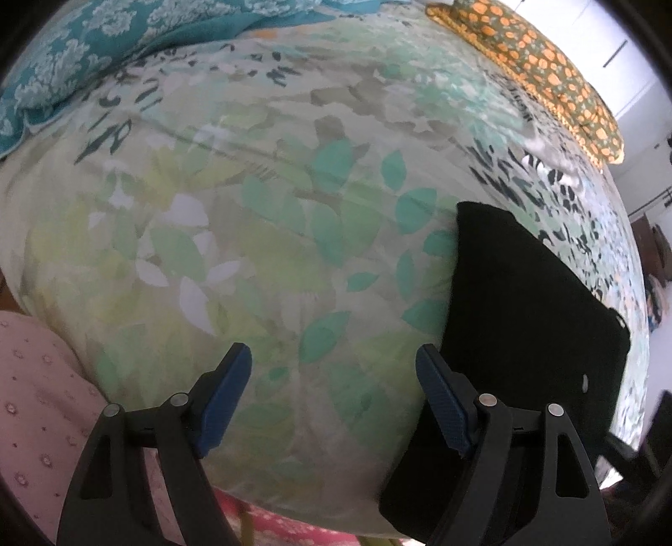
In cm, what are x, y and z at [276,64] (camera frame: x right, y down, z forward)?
(-7.1, -27.0, 24.0)

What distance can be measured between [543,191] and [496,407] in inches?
16.74

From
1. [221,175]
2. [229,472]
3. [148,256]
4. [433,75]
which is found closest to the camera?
[229,472]

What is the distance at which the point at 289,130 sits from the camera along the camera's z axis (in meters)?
0.199

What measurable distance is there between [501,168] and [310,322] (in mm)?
334

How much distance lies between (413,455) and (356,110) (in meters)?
0.309

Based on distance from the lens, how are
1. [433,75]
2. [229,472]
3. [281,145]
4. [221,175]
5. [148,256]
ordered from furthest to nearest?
[433,75] → [281,145] → [221,175] → [148,256] → [229,472]

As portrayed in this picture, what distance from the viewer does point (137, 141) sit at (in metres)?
0.159

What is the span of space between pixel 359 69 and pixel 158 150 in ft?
0.928

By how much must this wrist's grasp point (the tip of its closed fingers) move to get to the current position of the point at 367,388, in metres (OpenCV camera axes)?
(0.021, 0.029, 0.009)

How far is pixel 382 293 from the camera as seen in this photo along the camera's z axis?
6.48 inches

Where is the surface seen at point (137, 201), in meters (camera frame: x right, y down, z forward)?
(-0.142, -0.056, 0.144)

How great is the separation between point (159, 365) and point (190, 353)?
2.0cm

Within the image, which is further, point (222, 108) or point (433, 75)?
point (433, 75)

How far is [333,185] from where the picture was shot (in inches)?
7.37

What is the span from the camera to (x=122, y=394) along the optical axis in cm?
9.9

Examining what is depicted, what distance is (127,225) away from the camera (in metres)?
0.136

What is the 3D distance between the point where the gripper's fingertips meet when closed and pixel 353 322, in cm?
2.7

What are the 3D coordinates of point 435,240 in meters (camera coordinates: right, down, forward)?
(0.082, -0.030, 0.193)

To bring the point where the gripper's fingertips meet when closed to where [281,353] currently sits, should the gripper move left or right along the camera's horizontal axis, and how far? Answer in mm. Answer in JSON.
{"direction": "left", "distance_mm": 28}

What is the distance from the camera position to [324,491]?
0.112 m

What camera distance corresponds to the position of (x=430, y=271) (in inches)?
7.10

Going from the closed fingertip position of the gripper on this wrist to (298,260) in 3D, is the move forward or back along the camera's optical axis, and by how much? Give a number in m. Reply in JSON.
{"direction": "forward", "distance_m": 0.029}

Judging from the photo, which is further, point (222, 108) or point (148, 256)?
point (222, 108)

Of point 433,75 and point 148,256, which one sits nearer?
point 148,256

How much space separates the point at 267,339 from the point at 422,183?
0.184 meters

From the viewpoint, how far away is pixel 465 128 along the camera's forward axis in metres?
0.288
